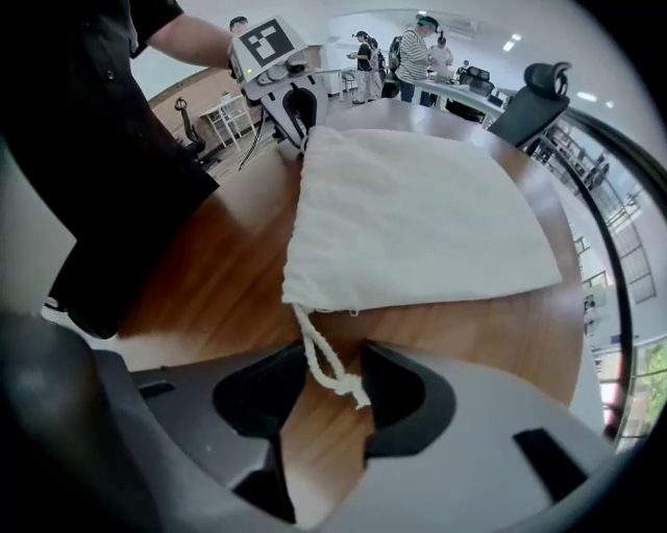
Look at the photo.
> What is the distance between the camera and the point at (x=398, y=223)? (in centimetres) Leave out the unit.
13.4
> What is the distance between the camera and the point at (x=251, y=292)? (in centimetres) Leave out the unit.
14.0
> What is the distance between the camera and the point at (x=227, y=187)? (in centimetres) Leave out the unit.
21.4
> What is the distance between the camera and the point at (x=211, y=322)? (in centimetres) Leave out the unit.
13.0
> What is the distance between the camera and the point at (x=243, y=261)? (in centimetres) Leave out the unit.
15.4
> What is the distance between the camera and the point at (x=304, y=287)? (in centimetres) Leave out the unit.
12.1
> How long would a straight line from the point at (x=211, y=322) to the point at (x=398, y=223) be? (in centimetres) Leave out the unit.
20.9
